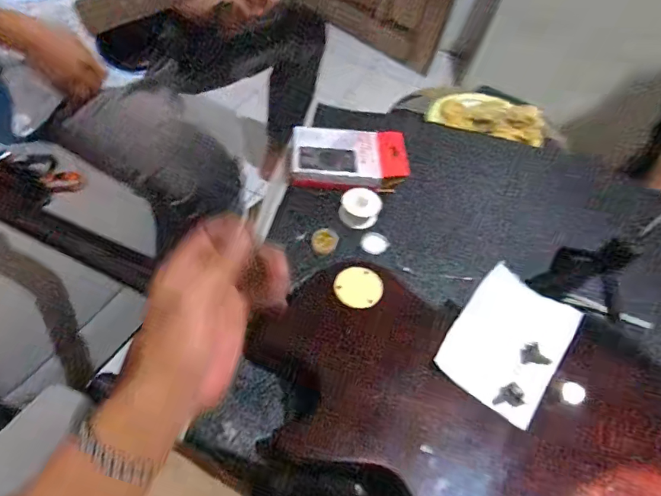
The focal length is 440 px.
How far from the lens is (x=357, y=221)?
64.8cm

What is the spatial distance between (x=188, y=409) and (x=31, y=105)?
0.81 meters

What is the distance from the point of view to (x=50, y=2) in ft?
2.35

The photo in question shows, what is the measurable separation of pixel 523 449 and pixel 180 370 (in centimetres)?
32.4

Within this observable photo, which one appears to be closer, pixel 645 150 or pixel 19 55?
pixel 19 55

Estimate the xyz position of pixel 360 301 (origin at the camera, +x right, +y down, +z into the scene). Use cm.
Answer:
(3.2, 6.0, 49.0)

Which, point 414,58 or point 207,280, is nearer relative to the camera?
point 207,280

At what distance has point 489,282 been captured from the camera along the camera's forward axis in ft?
1.66

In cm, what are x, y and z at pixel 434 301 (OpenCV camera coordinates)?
(12.6, 6.7, 55.6)

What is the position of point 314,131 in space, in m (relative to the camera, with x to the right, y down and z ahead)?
(-0.028, -0.185, 0.698)

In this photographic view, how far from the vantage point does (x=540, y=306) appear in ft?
1.65

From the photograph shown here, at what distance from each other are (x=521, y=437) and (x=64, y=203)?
2.632 ft

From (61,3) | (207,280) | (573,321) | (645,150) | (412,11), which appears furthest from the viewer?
(412,11)

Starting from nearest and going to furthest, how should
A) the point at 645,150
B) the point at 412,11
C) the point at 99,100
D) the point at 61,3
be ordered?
1. the point at 61,3
2. the point at 99,100
3. the point at 645,150
4. the point at 412,11

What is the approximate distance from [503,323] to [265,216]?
33.4 centimetres

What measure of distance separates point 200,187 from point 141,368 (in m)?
0.56

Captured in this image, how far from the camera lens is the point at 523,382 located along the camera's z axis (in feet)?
1.48

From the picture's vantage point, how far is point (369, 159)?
0.68m

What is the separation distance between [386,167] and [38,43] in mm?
662

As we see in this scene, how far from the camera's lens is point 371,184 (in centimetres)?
66.1

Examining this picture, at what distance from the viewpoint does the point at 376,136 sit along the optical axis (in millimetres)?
730

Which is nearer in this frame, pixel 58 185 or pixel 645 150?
pixel 58 185

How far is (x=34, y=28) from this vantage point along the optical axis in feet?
2.39
